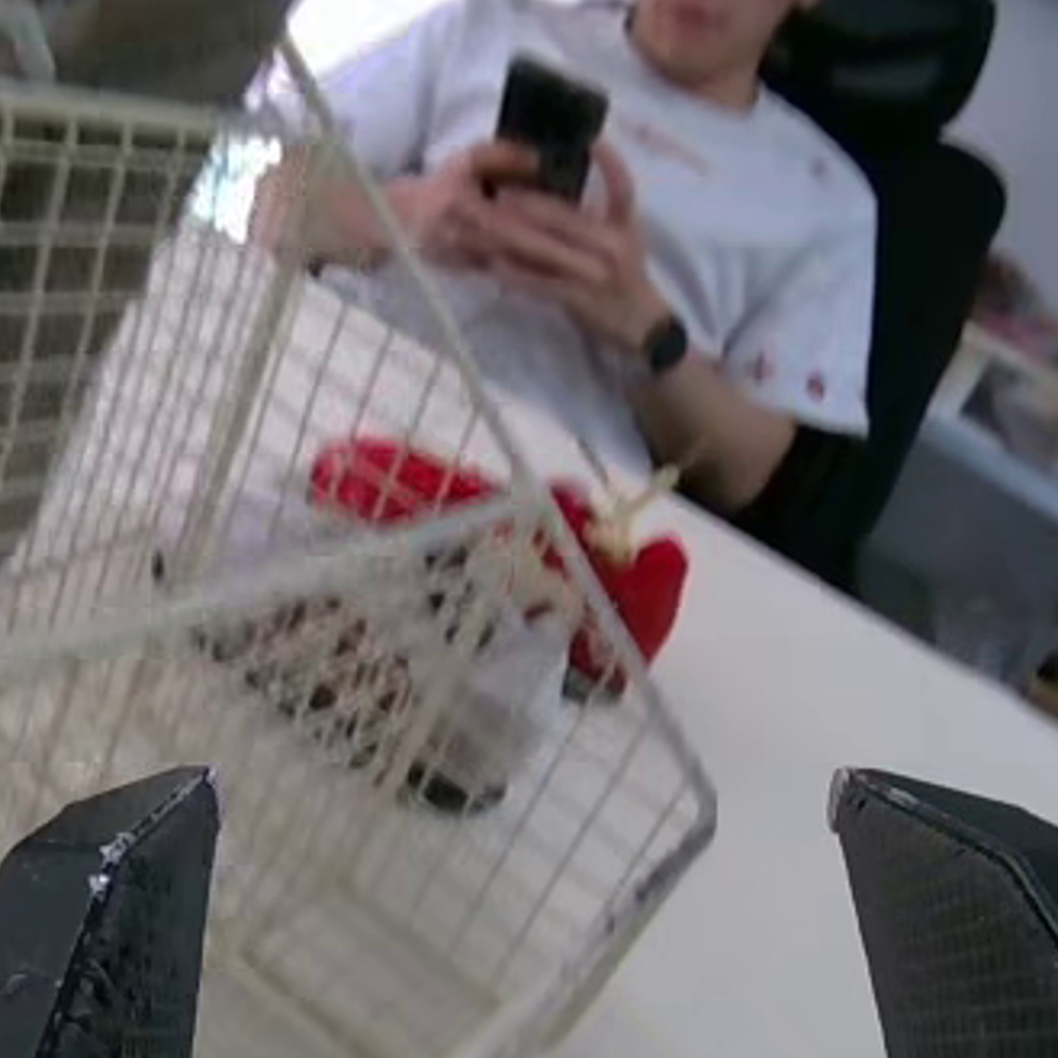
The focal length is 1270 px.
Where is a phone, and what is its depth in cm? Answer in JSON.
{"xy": [554, 114], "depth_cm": 80.1}
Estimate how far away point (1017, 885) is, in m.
0.07
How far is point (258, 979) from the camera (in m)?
0.32
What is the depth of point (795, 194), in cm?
102.4
